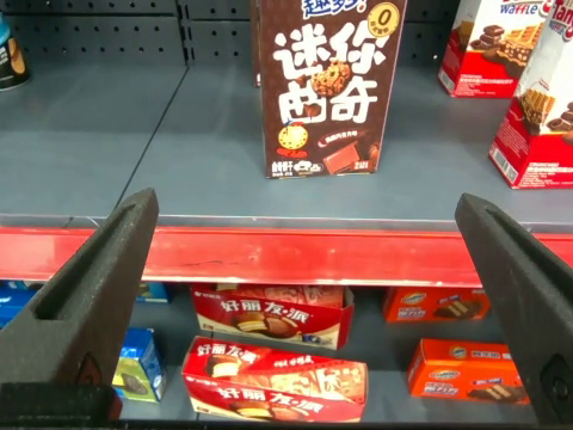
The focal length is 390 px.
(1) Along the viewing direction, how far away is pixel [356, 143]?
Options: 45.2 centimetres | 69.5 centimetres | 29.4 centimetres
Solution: 29.4 centimetres
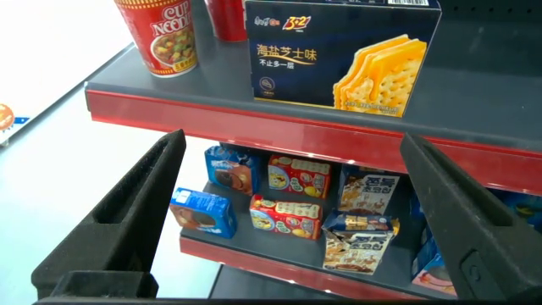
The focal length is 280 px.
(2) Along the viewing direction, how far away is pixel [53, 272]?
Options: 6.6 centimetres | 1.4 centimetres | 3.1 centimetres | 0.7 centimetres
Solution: 6.6 centimetres
